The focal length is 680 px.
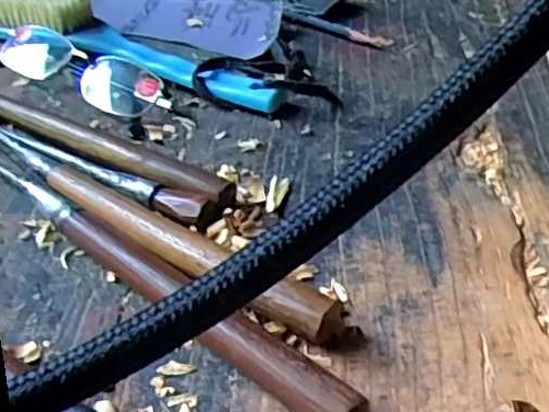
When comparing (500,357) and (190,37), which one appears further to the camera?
(190,37)

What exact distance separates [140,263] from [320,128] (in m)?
0.150

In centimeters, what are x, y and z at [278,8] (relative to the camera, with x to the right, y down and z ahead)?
(0.3, -13.8, 47.6)

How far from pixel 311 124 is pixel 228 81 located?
58 mm

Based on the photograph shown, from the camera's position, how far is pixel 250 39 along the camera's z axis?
463mm

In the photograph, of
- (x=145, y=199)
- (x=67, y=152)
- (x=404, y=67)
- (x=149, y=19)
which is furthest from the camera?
(x=149, y=19)

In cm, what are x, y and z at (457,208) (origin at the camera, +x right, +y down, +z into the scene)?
(8.8, 0.1, 32.9)

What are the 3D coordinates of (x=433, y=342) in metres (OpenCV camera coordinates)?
(0.062, 0.053, 0.265)

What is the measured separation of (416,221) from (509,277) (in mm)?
50

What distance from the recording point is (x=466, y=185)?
0.345m

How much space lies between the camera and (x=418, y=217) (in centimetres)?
32.3

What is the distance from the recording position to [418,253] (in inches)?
11.96

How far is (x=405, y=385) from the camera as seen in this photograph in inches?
9.84

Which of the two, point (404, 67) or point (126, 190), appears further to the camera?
point (404, 67)

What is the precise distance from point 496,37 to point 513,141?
13.2 centimetres

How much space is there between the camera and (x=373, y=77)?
43.4 cm

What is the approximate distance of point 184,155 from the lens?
1.195ft

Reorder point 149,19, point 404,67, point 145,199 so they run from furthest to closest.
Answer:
point 149,19 → point 404,67 → point 145,199

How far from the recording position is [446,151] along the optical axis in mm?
368

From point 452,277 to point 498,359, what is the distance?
4.4 cm

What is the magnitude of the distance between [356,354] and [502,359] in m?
0.055

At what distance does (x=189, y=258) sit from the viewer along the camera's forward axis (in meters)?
0.282
